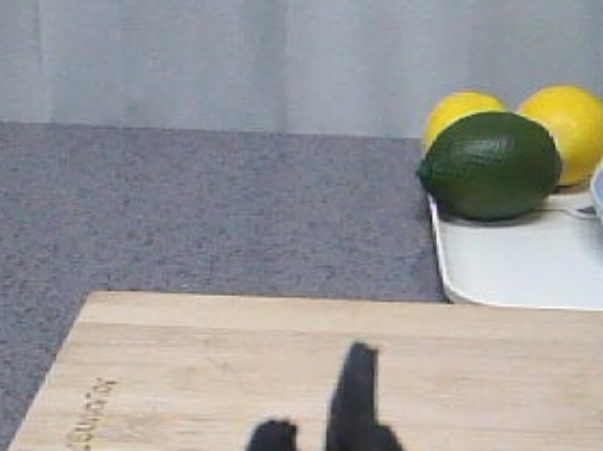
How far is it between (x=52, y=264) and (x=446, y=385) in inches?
10.08

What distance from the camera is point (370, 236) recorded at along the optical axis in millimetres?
654

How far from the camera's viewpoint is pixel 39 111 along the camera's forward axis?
0.84 m

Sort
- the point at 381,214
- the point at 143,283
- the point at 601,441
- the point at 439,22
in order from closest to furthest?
the point at 601,441 → the point at 143,283 → the point at 381,214 → the point at 439,22

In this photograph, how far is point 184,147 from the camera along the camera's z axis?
0.81 m

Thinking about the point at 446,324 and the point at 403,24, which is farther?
the point at 403,24

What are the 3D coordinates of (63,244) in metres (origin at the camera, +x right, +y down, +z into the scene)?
(-0.140, 0.012, 0.631)

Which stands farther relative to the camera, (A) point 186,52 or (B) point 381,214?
(A) point 186,52

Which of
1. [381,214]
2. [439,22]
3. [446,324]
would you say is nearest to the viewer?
[446,324]

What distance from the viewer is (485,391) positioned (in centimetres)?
45.1

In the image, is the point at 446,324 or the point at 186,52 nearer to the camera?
the point at 446,324

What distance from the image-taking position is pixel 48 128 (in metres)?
0.84

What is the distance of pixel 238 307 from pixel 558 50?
40.9 cm

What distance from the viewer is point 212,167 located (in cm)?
76.6

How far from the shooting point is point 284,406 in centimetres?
43.8

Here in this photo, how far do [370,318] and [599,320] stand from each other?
11.3cm

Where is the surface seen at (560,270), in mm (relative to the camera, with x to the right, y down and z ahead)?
(150, 26, 607)

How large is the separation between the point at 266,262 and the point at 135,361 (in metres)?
0.16

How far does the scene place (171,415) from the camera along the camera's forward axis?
42.9 cm

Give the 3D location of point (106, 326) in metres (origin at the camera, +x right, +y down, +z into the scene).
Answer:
(-0.091, 0.048, 0.500)

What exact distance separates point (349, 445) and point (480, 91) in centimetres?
73.9

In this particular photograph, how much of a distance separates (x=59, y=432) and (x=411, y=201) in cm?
35.2

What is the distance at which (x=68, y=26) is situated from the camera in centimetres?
81.6
